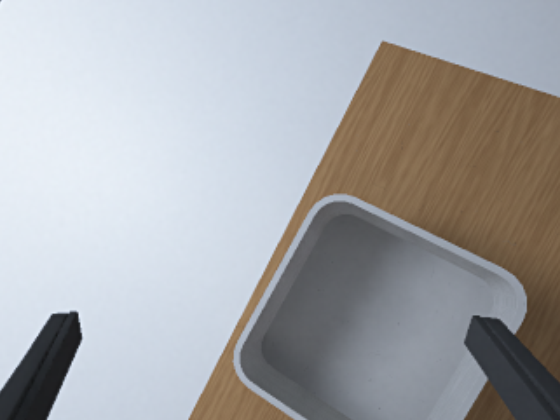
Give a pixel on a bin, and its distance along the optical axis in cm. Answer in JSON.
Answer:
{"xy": [374, 335], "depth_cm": 44.4}

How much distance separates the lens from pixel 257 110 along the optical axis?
0.510 meters

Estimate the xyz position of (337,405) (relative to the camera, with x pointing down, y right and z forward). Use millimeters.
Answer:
(189, 54, 439)

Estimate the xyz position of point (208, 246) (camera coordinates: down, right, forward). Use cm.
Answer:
(4.1, -8.0, 49.7)

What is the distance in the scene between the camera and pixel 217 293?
48.6cm

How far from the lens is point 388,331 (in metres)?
0.442

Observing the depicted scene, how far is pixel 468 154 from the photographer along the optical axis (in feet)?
1.499

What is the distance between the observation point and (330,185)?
47.9 centimetres

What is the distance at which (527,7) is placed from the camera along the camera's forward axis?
1.541 ft

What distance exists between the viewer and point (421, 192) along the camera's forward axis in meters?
0.460

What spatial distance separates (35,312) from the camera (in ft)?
1.737
